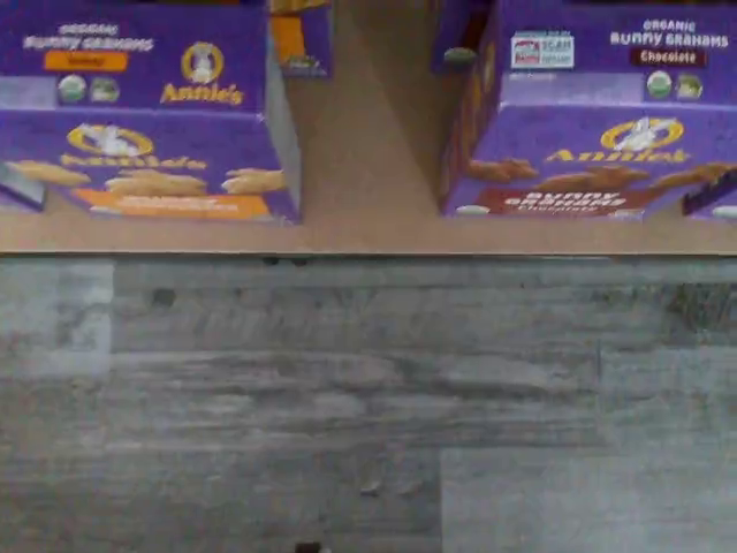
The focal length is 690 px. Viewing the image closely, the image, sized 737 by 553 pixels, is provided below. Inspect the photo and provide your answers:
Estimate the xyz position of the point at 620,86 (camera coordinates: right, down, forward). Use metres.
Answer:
(0.096, -0.080, 0.277)

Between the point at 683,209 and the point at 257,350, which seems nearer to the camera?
the point at 683,209

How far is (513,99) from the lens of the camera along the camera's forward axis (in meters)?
0.28

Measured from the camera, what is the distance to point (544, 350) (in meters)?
0.54

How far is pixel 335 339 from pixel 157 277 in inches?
5.71

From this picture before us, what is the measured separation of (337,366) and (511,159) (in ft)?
0.80

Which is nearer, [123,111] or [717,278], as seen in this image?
[123,111]

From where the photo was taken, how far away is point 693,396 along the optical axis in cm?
53.8

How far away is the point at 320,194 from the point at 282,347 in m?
0.13

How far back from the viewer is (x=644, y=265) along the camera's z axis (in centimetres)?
54.9

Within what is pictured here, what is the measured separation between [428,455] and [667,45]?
341mm

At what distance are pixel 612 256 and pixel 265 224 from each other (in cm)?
24.2

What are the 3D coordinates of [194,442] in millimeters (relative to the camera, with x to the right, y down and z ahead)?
(-138, 115, 520)

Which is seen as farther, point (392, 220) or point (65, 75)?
point (392, 220)

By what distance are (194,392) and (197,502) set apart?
0.08m

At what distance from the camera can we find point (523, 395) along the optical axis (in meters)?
0.53

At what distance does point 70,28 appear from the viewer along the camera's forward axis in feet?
0.90

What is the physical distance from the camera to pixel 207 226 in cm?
47.1

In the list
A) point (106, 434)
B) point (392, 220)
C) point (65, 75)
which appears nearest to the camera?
point (65, 75)

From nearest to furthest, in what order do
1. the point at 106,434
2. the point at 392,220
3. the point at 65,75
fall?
the point at 65,75 → the point at 392,220 → the point at 106,434

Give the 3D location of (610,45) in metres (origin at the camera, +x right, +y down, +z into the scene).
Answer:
(0.092, -0.096, 0.277)

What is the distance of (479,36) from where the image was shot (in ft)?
1.42

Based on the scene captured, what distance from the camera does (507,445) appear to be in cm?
52.8
